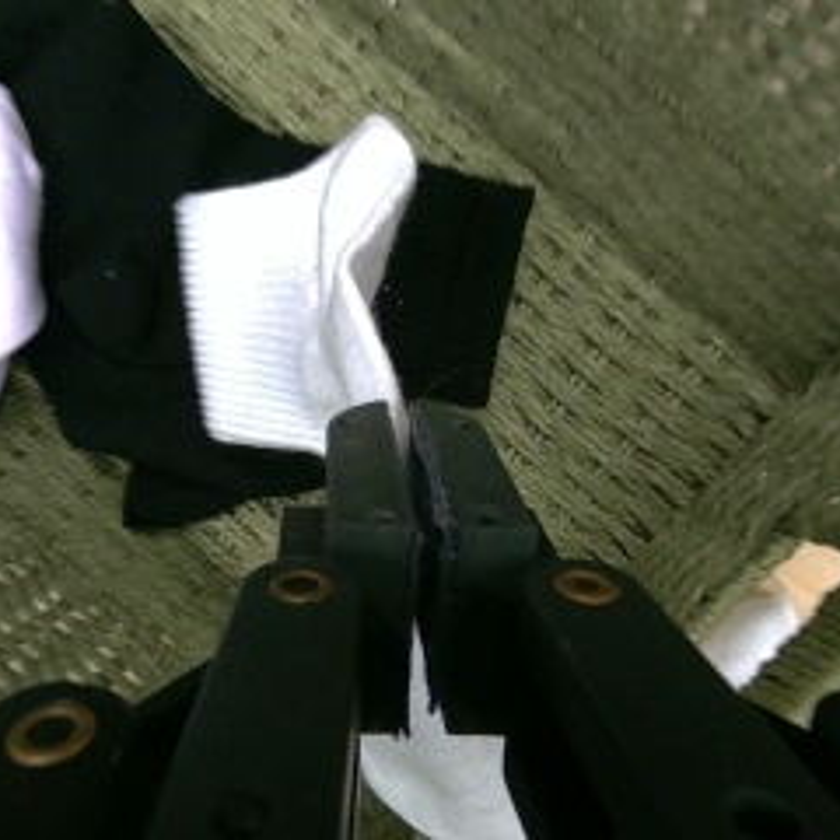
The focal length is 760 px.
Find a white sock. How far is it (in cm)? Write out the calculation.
Position in the image: (288, 236)
Edge pixels: (297, 173), (297, 449)
Size in pixels = 449 - 173 = 276 px
Actual size ~ 7.9 cm
Distance = focal length * actual size / size in pixels = 760 * 7.9 / 276 = 21.8 cm
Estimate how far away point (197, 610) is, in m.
0.269
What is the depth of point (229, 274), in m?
0.220
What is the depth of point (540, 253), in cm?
24.9
